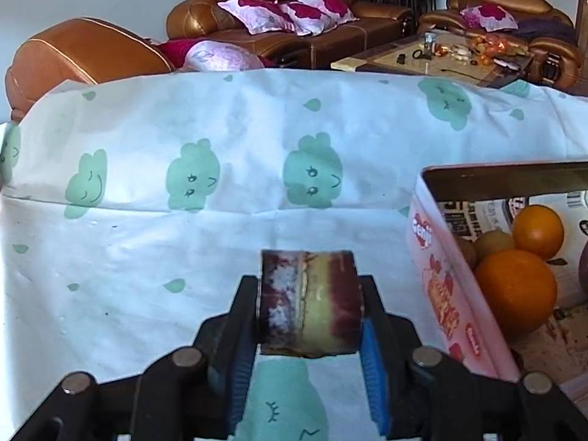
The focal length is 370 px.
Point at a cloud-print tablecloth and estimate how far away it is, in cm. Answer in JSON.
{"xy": [135, 252], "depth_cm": 22.6}
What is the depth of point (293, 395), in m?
0.149
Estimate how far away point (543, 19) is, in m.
2.711
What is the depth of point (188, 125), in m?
0.291
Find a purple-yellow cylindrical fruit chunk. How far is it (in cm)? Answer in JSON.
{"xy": [308, 304], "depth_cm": 9.7}
